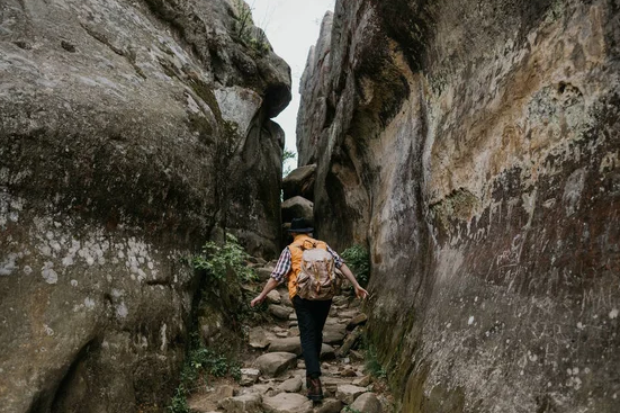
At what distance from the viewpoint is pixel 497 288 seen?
393 cm

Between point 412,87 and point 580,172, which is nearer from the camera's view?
point 580,172

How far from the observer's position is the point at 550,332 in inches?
123

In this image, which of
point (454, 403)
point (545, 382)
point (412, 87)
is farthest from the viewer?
point (412, 87)

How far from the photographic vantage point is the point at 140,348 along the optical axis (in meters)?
5.15

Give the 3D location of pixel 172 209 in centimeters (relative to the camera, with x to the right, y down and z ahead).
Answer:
(-177, 4, 627)

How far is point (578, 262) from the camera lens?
3.09 metres

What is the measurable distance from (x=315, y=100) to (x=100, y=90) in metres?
15.7

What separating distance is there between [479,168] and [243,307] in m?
4.45

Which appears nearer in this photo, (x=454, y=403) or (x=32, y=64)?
(x=454, y=403)

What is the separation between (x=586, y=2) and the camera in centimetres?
350

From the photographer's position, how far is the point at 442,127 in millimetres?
5988

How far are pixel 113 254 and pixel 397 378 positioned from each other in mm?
3431

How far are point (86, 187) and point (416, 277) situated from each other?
421 cm

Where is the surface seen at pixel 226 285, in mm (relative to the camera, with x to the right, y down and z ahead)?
(-1285, 1215, 7518)

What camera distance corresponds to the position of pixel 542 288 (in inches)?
132

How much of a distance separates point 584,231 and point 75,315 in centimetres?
436

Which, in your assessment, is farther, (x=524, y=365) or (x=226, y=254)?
(x=226, y=254)

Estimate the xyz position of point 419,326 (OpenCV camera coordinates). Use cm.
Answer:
(122, 134, 545)

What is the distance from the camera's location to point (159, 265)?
5853 millimetres

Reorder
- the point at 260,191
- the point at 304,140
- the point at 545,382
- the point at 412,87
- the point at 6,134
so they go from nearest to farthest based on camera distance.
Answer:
the point at 545,382, the point at 6,134, the point at 412,87, the point at 260,191, the point at 304,140

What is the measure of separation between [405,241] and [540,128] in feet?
12.4

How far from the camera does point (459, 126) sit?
5473 millimetres
